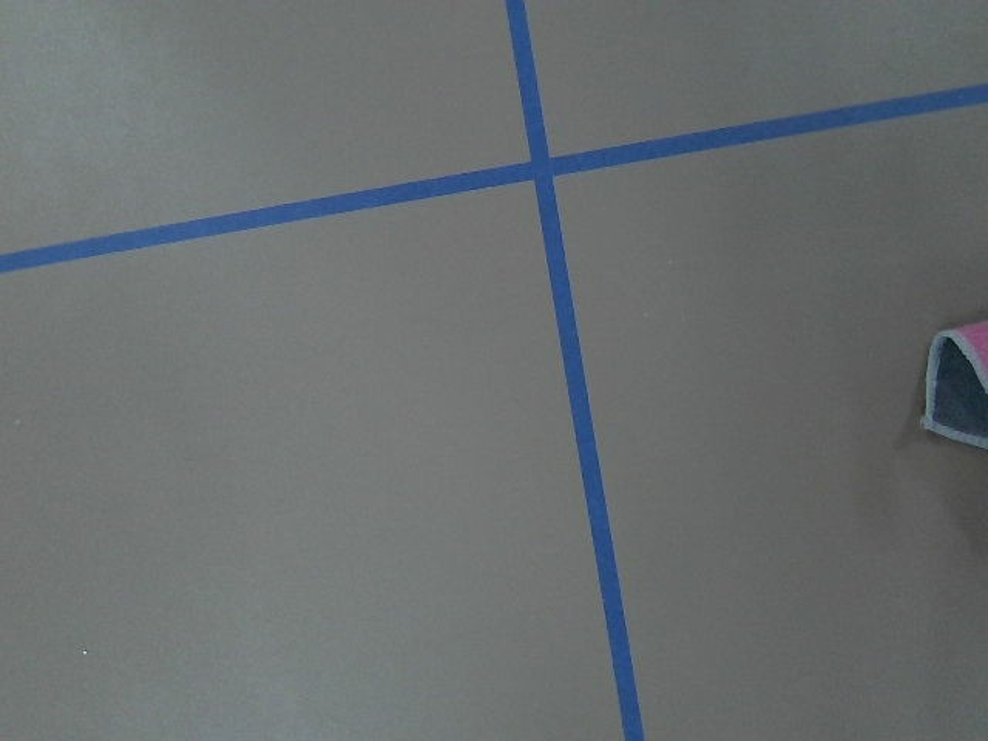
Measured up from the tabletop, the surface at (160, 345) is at 0.0cm.
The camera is 38.2cm above the tabletop.
